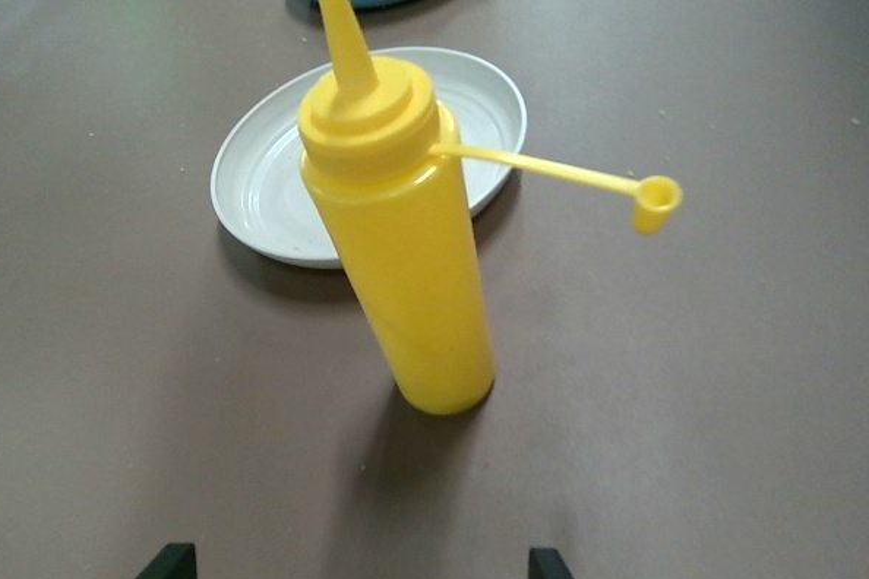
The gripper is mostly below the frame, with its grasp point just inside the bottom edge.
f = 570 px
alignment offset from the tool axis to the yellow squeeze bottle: 0.006 metres to the right, 0.104 metres up
